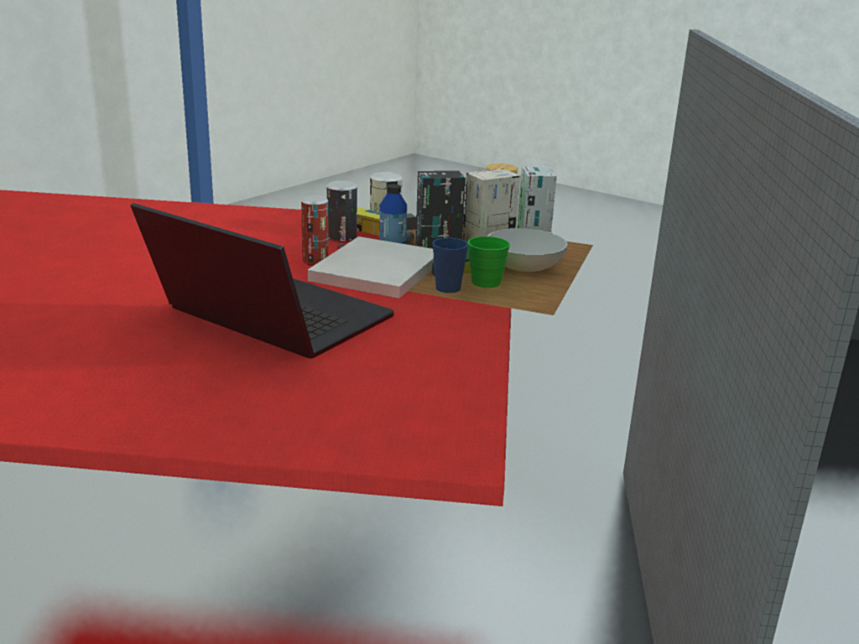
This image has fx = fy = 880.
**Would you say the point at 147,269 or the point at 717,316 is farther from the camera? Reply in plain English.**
Between the point at 147,269 and the point at 717,316, the object deeper in the scene is the point at 147,269.

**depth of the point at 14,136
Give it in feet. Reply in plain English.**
Seen from the camera, the point at 14,136 lies at a depth of 11.4 feet.

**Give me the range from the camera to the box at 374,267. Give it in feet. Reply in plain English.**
In this image, the depth of the box at 374,267 is roughly 5.6 feet.

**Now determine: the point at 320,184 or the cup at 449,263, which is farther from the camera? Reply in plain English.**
Of the point at 320,184 and the cup at 449,263, the one sitting further away is the point at 320,184.

